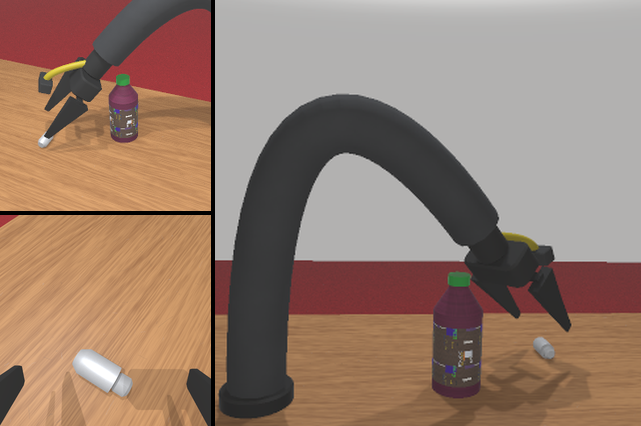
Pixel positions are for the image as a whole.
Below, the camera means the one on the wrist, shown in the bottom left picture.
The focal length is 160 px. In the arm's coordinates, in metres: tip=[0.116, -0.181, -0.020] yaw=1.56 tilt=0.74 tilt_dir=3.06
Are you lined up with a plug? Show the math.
Plug: at (101, 372)
Where the gripper would land, going straight down: (102, 379)
Gap right in the image ≈ -0.001 m
Gap up in the image ≈ 0.005 m
Image right, in the arm's axes = (cos(yaw), sin(yaw)) = (cos(1.56), sin(1.56)) = (0.011, 1.000)
Image up, in the arm's axes = (-sin(yaw), cos(yaw)) = (-1.000, 0.011)
Move = gap right × image right + gap up × image up = -0.001 × (0.011, 1.000) + 0.005 × (-1.000, 0.011) = (-0.005, -0.001) m
New position = tip + move = (0.116, -0.181) + (-0.005, -0.001) = (0.111, -0.182) m
Length of the move = √((-0.005)² + (-0.001)²) = 0.005 m
Lined up (within 0.02 m)? 0.005 < 0.02, so yes
